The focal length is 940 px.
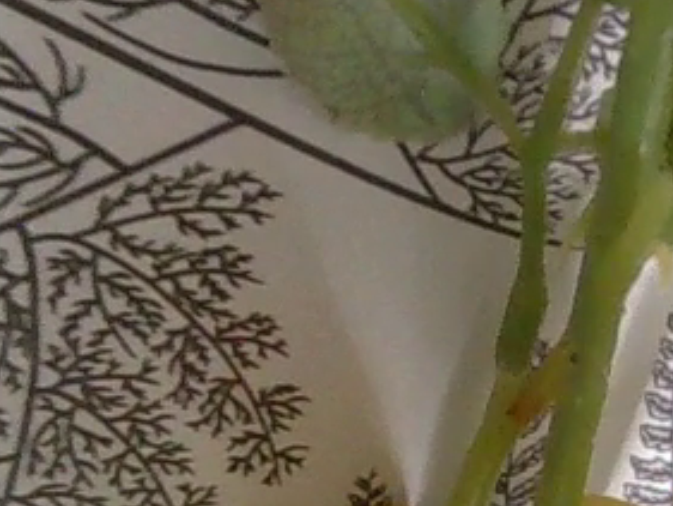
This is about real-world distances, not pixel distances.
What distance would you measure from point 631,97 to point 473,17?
14 millimetres

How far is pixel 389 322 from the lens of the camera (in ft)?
0.274

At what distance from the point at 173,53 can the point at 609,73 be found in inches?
1.44

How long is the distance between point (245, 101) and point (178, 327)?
0.020m

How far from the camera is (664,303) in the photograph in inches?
3.58

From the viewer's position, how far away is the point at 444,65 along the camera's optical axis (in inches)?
2.88

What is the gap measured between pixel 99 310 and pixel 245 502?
24 mm

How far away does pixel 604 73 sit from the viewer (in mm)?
78

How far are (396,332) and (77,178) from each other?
30 millimetres

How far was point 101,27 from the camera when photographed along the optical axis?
0.067 metres

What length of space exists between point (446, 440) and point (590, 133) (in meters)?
0.033

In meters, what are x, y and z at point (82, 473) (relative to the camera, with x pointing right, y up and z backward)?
(-0.021, -0.018, -0.083)

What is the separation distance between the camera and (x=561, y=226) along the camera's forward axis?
3.30 inches

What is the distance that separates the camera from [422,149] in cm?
7.7

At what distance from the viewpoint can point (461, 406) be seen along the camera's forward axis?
90mm

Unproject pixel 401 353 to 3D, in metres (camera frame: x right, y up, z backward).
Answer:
(0.006, -0.009, -0.085)

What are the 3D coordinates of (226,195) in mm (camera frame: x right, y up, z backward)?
(-8, 5, -75)

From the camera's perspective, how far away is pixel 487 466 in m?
0.093
